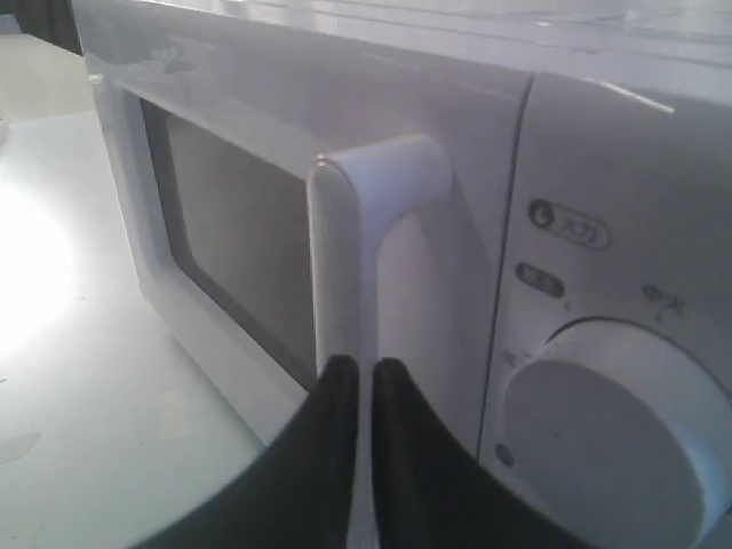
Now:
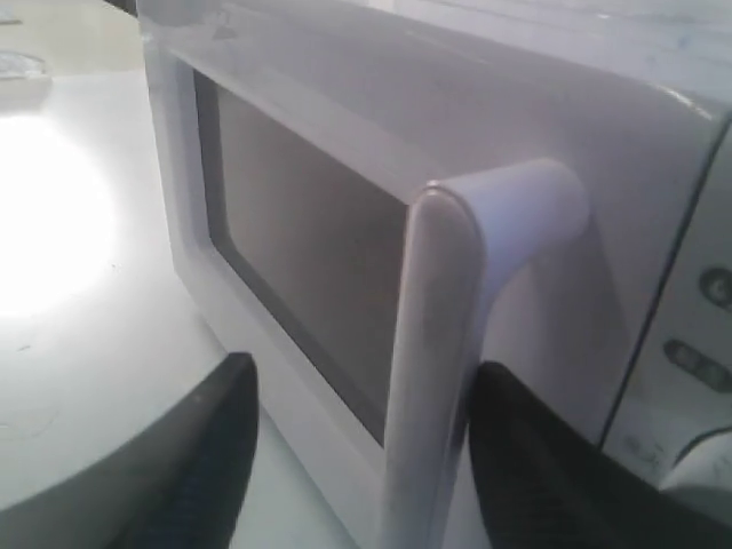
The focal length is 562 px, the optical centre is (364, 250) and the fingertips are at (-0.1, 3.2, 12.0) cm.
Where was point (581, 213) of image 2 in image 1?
[444, 172]
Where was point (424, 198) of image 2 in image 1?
[314, 169]
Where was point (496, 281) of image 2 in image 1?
[379, 228]
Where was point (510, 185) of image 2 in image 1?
[383, 149]
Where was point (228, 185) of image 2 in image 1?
[182, 205]
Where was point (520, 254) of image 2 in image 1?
[396, 203]
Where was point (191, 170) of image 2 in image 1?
[146, 196]
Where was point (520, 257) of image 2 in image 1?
[397, 206]
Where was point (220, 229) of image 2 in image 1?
[180, 247]
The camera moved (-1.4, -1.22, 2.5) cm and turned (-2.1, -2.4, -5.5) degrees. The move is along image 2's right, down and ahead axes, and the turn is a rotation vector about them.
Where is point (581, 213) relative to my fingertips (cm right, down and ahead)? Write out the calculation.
In image 1: (444, 172)
Lens distortion: small
Without the rotation = (444, 172) rotated by (2.1, 2.4, 5.5) degrees = (477, 160)
Disparity in x = 477 - 581 = -104 px
Pixels from centre = 477 - 364 = 113 px
Depth = (focal length · move right - pixels from centre · move ahead) / disparity = (562 · (-1.4) - 113 · 2.5) / (-104) = (-786.8 - 282.5) / (-104) = -1069.3 / (-104) = 10.3 cm
Right of the camera = (x - centre x) · depth / focal length = (581 - 364) · 10.3 / 562 = 4.0 cm
Down from the camera = (y - centre y) · depth / focal length = (213 - 250) · 10.3 / 562 = -0.7 cm
From the fingertips = (right, down, depth) - fingertips = (4.0, -0.7, 10.3) - (-0.1, 3.2, 12.0) = (4.1, -3.9, -1.7) cm
Between the fingers? no
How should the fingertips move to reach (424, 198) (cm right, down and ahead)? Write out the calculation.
In image 1: (314, 169)
Lens distortion: small
Without the rotation = (314, 169) rotated by (2.1, 2.4, 5.5) degrees = (346, 145)
Disparity in x = 346 - 424 = -78 px
Pixels from centre = 346 - 364 = -18 px
Depth = (focal length · move right - pixels from centre · move ahead) / disparity = (562 · (-1.4) - (-18) · 2.5) / (-78) = (-786.8 - (-45)) / (-78) = -741.8 / (-78) = 9.5 cm
Right of the camera = (x - centre x) · depth / focal length = (424 - 364) · 9.5 / 562 = 1.0 cm
Down from the camera = (y - centre y) · depth / focal length = (198 - 250) · 9.5 / 562 = -0.9 cm
From the fingertips = (right, down, depth) - fingertips = (1.0, -0.9, 9.5) - (-0.1, 3.2, 12.0) = (1.1, -4.1, -2.5) cm
Between the fingers? no
